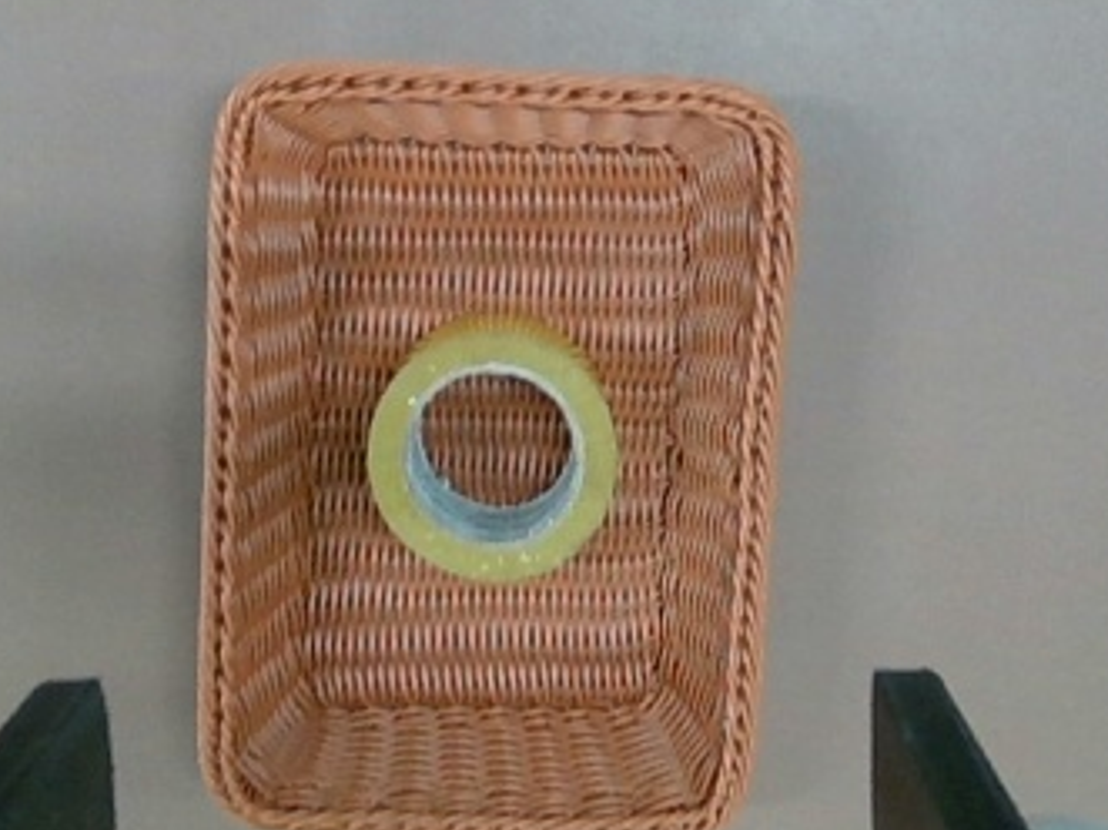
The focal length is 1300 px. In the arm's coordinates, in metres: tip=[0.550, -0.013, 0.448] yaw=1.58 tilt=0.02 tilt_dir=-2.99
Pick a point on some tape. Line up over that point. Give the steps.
Tape: pixel (477, 540)
Going straight down, the gripper lands at: (548, 265)
Error right in the image: about -0.034 m
Error up in the image: about -0.120 m
Image right, in the arm's axes = (cos(yaw), sin(yaw)) = (cos(1.58), sin(1.58)) = (-0.009, 1.000)
Image up, in the arm's axes = (-sin(yaw), cos(yaw)) = (-1.000, -0.009)
Move = error right * image right + error up * image up = -0.034 * (-0.009, 1.000) + (-0.120) * (-1.000, -0.009) = (0.120, -0.033) m
Goal = tip + move = (0.550, -0.013) + (0.120, -0.033) = (0.670, -0.046) m
Length of the move = sqrt(0.120^2 + (-0.033)^2) = 0.124 m
Lined up before the move (within 0.02 m)? 0.124 >= 0.02, so no
